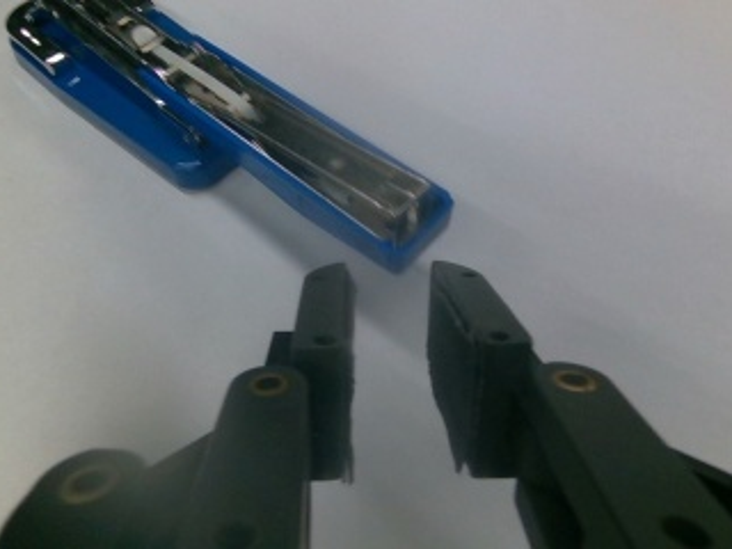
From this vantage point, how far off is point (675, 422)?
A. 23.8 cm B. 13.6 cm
B
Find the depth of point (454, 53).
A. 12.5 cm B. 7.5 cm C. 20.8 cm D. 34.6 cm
C
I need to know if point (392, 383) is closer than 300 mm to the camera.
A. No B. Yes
B
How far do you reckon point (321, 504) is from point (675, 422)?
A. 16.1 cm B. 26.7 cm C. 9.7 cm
C
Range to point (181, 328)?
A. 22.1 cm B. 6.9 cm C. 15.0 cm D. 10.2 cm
C
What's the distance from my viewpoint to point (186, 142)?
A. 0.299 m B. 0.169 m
B
